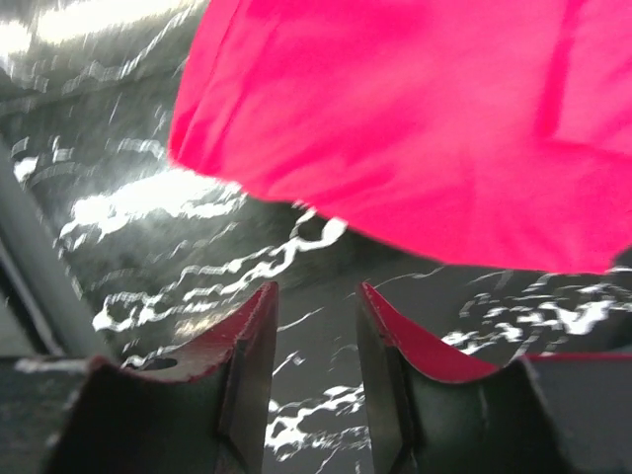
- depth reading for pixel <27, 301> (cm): 24.9
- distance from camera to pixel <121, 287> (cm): 25.4
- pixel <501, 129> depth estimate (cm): 25.3
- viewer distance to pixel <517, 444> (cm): 3.6
